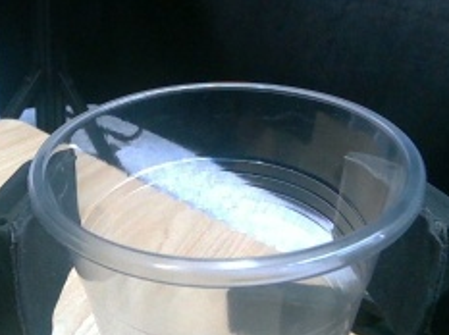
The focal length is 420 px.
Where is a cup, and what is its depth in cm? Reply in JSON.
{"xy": [247, 185], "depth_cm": 14.0}
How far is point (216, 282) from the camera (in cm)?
6.0
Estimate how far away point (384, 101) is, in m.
0.96
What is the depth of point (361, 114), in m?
0.10
